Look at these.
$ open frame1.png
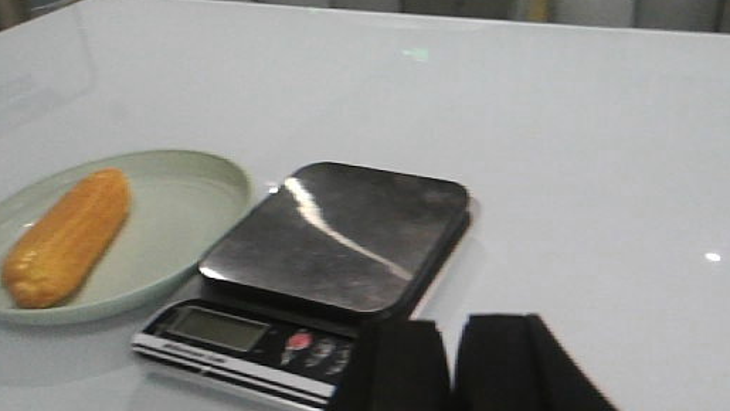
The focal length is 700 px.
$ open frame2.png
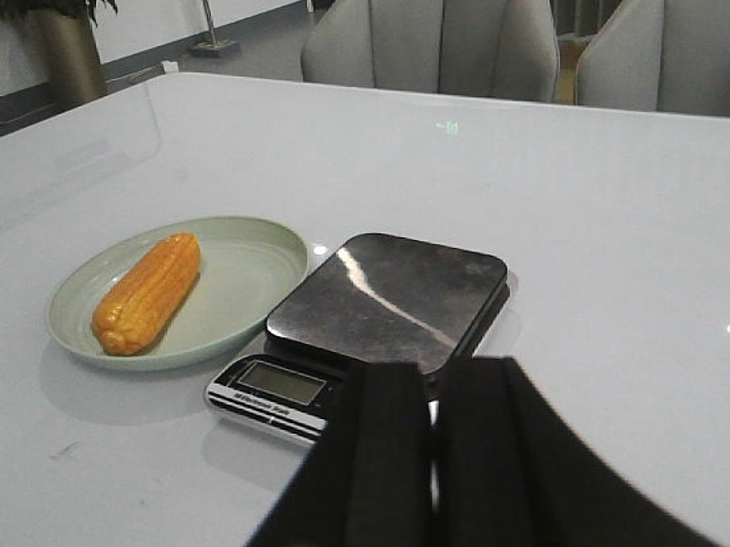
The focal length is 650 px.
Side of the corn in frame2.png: left.
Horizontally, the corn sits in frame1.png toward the left.
